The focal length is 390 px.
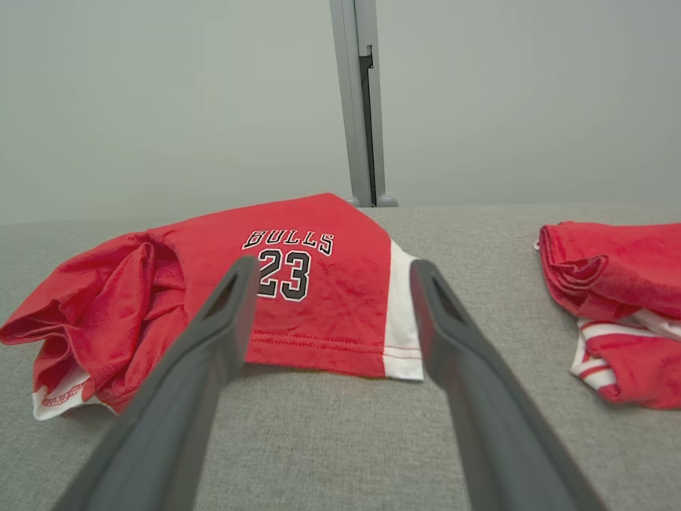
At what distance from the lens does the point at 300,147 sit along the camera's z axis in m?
0.69

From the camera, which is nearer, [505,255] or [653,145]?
[505,255]

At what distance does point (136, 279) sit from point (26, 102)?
0.79 m

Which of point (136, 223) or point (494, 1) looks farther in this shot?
point (494, 1)

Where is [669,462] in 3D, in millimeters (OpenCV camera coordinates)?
(151, 95, 170)

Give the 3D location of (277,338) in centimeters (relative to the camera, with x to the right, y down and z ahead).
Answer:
(-3.8, 4.9, 22.7)

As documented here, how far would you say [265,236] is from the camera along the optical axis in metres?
0.25

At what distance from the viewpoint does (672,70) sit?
1.717ft

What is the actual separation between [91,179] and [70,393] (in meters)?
0.78

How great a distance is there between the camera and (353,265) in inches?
9.14

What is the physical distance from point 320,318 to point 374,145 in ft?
1.66

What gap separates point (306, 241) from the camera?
0.24 m

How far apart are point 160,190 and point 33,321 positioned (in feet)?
2.12

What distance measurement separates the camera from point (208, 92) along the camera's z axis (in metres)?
0.67

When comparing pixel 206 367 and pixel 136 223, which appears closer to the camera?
pixel 206 367

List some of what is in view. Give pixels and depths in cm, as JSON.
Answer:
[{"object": "garment", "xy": [309, 291], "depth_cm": 23.0}]

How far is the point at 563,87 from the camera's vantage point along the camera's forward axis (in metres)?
0.56

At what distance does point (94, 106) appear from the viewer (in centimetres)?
72.1
